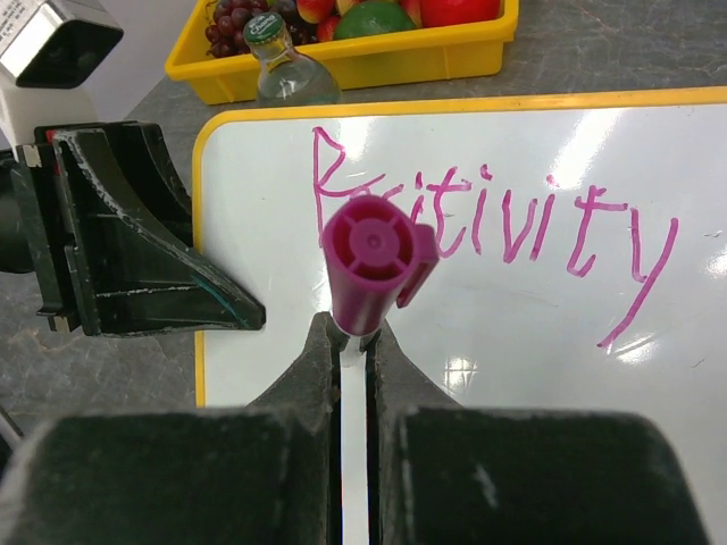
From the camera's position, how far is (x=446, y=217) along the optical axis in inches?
7.67

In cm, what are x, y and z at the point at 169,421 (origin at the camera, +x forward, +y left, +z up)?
(3.6, 1.6, -1.2)

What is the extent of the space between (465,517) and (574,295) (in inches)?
6.59

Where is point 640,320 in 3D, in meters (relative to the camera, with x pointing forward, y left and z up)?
(0.172, -0.109, -0.019)

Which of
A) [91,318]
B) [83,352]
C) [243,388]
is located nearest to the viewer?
[91,318]

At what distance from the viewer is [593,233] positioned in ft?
0.572

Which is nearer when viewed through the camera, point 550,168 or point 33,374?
point 550,168

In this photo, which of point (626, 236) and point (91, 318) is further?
point (91, 318)

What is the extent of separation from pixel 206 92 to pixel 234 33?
0.238 ft

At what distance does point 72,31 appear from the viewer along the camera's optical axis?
18.2 cm

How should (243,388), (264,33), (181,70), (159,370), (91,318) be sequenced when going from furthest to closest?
(181,70)
(159,370)
(264,33)
(243,388)
(91,318)

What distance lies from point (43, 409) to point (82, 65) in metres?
0.325

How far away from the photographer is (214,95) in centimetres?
51.4

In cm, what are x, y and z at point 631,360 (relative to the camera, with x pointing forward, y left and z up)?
(17.4, -10.7, -3.5)

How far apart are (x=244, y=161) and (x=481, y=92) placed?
0.292 m

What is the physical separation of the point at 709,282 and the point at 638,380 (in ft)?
0.148

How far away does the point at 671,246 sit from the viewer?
0.543 ft

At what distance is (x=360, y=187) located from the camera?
0.681ft

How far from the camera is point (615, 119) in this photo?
0.167m

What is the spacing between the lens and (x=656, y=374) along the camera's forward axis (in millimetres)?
172

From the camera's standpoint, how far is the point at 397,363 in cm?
10.4

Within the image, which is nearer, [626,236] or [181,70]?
[626,236]

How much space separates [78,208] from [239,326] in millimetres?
92
